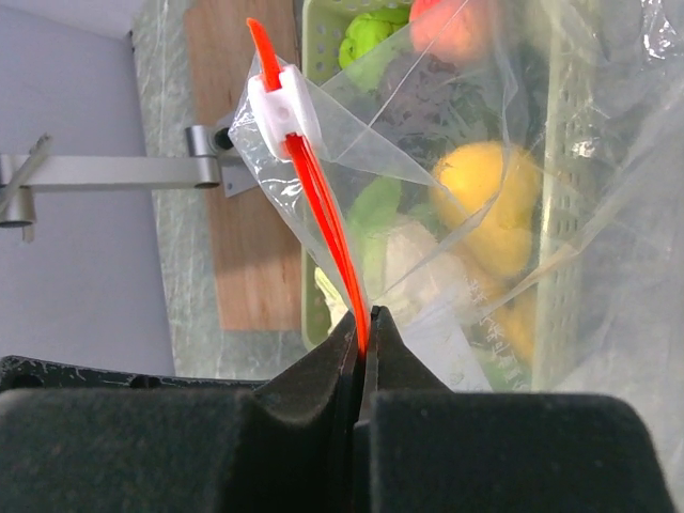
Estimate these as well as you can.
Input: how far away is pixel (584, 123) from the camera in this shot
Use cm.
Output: About 27.9 cm
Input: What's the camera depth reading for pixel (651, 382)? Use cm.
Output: About 27.4 cm
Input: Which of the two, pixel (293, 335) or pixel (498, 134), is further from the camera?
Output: Pixel (293, 335)
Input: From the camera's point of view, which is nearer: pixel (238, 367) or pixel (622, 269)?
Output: Pixel (622, 269)
